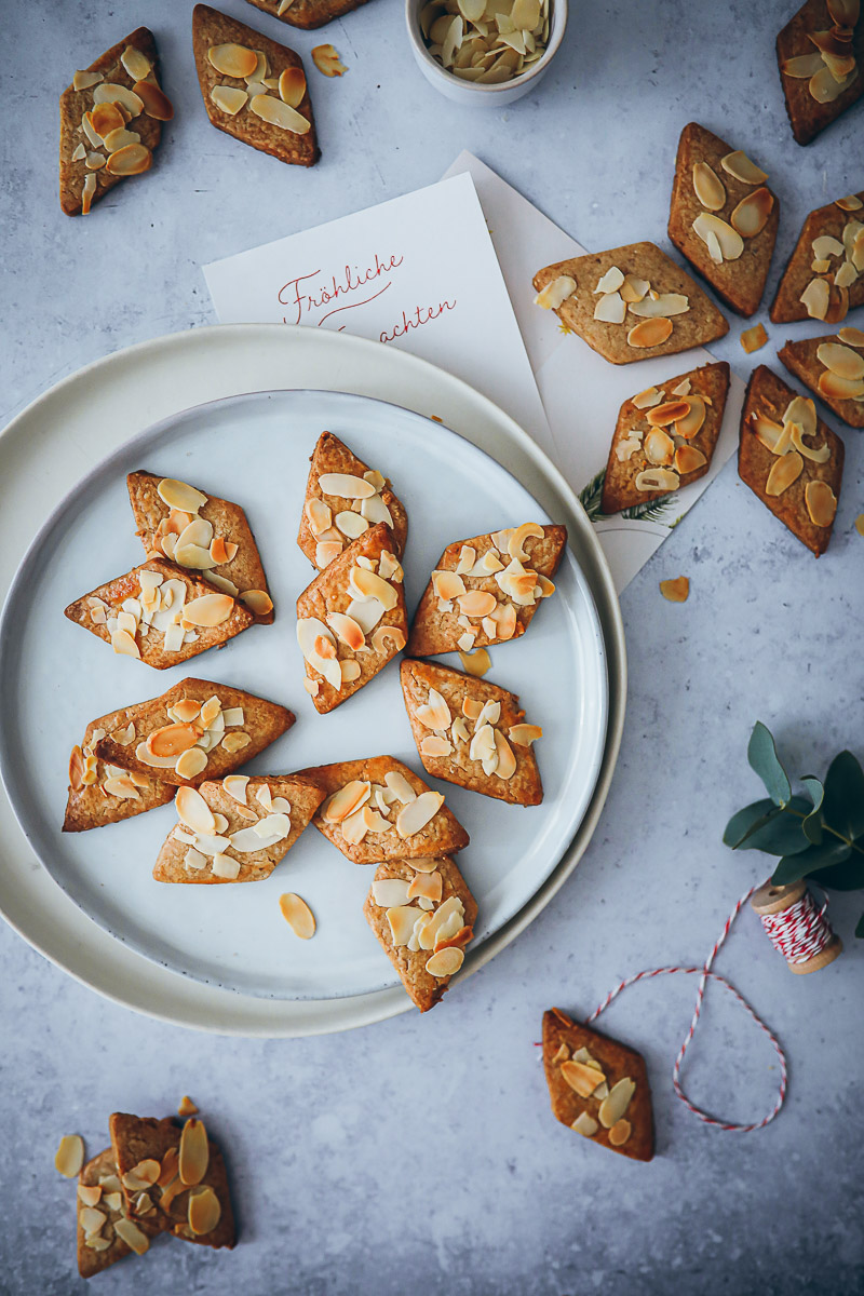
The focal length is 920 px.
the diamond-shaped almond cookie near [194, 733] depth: 0.324 m.
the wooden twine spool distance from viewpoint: 0.348 m.
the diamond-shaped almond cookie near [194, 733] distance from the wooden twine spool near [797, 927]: 0.234 m.
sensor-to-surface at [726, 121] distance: 0.363 m.
